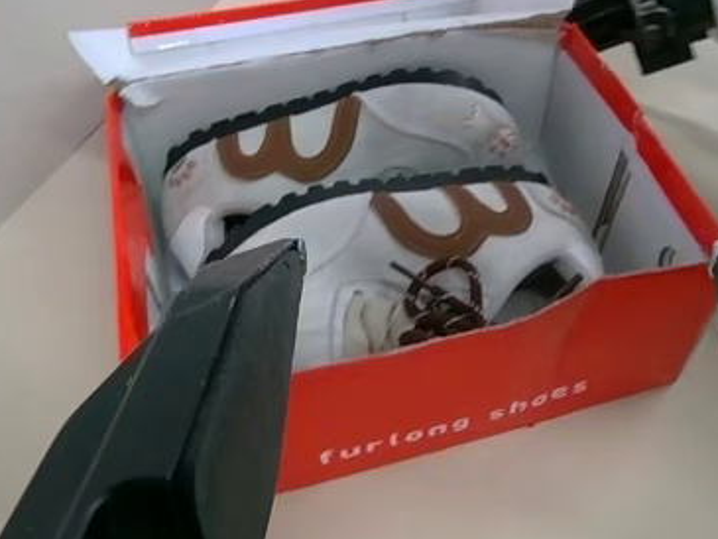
**Question:** What is the distance between the camera and pixel (449, 87), in cm?
**Answer:** 32.9

**Question:** What is the distance between the camera and pixel (146, 292), in cm?
**Answer:** 27.3

**Question:** What is the distance between the camera and pixel (640, 162), in cm?
**Answer:** 29.0

